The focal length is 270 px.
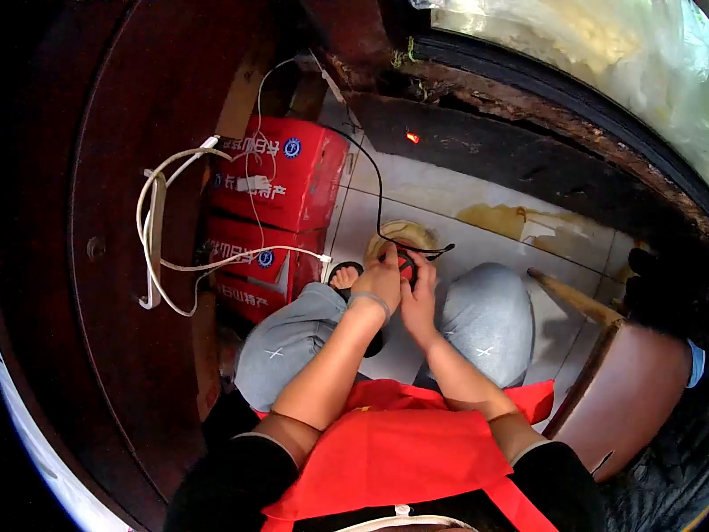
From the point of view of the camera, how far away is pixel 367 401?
38.7 centimetres

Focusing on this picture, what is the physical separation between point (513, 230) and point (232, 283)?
738 millimetres

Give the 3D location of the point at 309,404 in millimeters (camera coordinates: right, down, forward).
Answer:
(-62, 179, 317)

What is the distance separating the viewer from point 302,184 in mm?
529

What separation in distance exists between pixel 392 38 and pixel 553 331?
0.842 metres

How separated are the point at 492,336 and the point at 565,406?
0.188m

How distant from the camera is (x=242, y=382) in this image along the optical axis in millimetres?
358

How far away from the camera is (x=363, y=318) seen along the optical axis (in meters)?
0.349

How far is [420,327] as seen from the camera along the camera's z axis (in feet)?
1.369

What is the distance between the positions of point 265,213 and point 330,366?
36.8 cm

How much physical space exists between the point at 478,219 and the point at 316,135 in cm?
43.6

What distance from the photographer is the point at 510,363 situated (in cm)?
39.1

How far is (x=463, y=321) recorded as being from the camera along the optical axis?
434 millimetres

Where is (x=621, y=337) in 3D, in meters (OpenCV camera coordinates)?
(0.338, 0.101, 0.213)

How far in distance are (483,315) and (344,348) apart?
245 mm

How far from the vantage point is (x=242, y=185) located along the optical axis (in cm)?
51.7

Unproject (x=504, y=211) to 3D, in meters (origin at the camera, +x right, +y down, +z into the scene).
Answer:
(0.386, -0.142, 0.619)

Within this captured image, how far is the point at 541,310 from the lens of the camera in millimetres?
632
